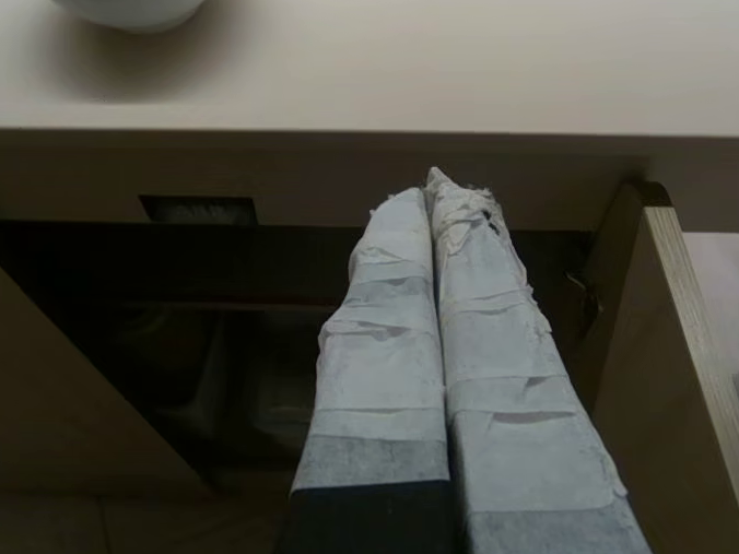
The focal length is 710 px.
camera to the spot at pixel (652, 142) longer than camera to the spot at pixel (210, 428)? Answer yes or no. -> no
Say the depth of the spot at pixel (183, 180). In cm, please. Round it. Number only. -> 38
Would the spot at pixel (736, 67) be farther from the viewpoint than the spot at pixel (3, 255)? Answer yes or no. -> no
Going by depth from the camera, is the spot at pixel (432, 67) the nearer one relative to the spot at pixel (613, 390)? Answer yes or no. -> yes
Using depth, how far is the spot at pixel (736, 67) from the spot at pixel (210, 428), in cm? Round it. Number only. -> 83
